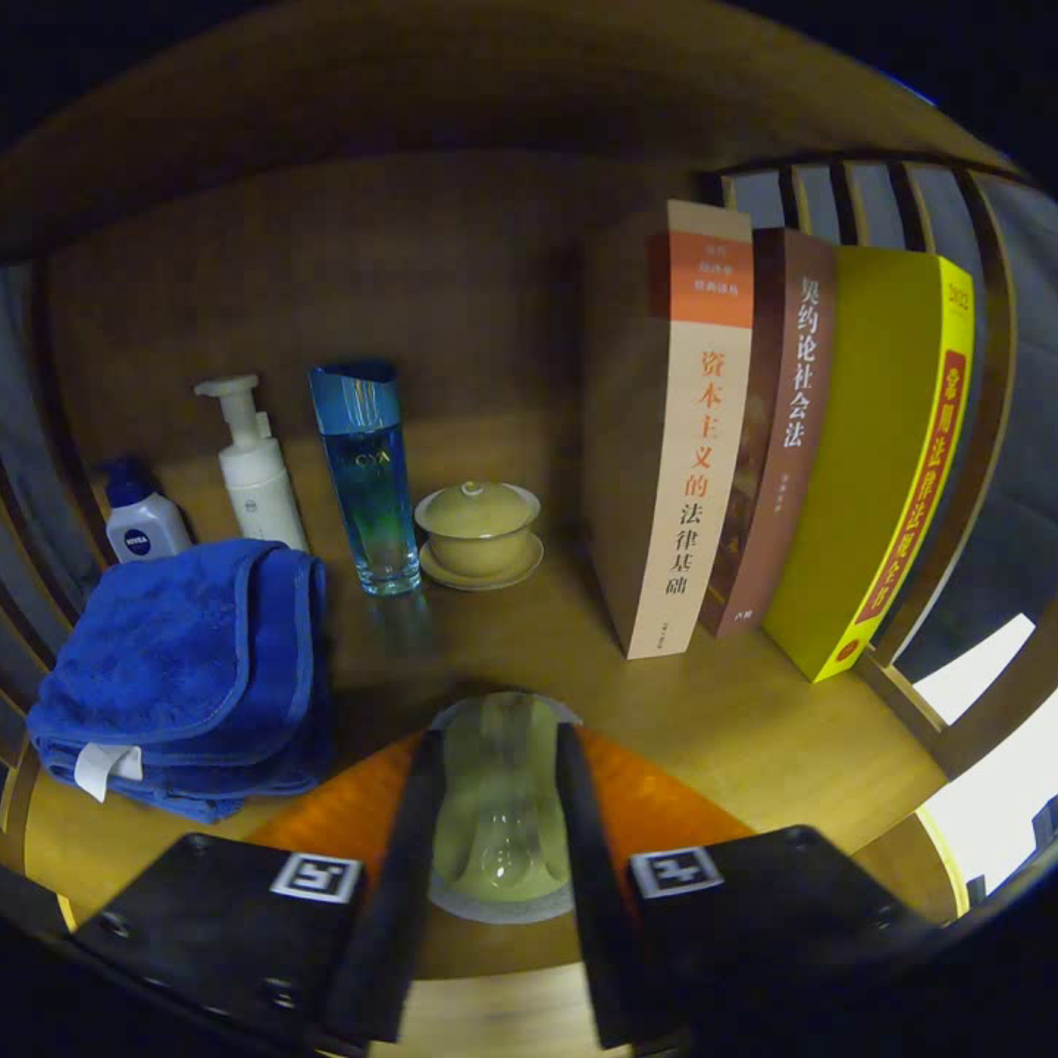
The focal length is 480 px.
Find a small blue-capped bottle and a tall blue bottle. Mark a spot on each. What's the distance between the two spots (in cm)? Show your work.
Small blue-capped bottle: pixel (141, 522), depth ≈ 28.1 cm
Tall blue bottle: pixel (363, 478), depth ≈ 28.5 cm
Offset in the image plane ≈ 17.8 cm
Depth offset = 28.5 - 28.1 = 0.4 cm
Straight-line distance = sqrt(offset in the image plane^2 + depth offset^2) = sqrt(17.8^2 + 0.4^2) = 17.8 cm
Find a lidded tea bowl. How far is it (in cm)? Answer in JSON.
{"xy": [479, 534], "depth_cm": 29.4}
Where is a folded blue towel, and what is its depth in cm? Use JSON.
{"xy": [185, 669], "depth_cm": 18.0}
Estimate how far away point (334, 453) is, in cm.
27.4
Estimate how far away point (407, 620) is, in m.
0.314
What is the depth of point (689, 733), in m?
0.217
